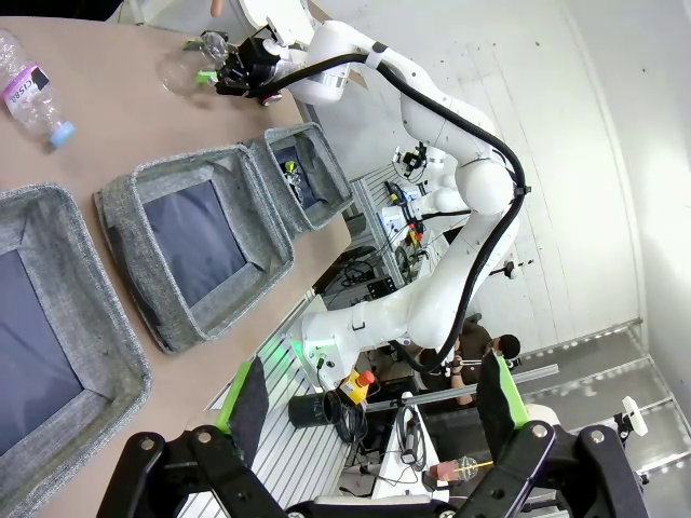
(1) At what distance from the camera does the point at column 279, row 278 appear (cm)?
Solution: It's about 60.5 cm away.
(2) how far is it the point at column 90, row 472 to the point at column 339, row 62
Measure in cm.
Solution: I get 71.1 cm.
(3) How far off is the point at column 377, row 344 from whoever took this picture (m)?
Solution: Its depth is about 0.964 m.
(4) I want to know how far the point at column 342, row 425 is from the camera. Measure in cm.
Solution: I'd say 104.6 cm.
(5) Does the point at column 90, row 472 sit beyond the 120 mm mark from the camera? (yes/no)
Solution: yes
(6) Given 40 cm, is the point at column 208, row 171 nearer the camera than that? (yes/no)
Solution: no
